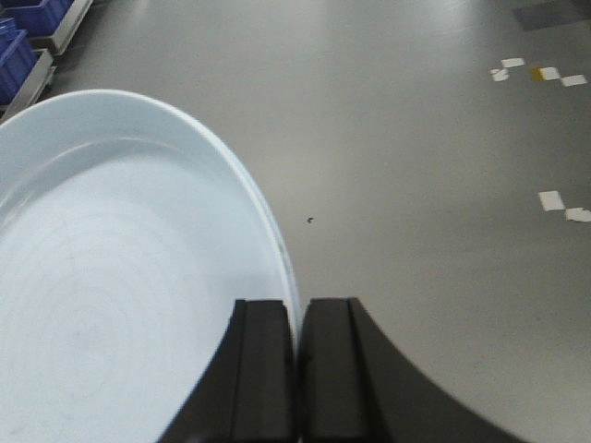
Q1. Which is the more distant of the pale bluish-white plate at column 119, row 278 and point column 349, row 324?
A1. The pale bluish-white plate at column 119, row 278

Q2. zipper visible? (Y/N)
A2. N

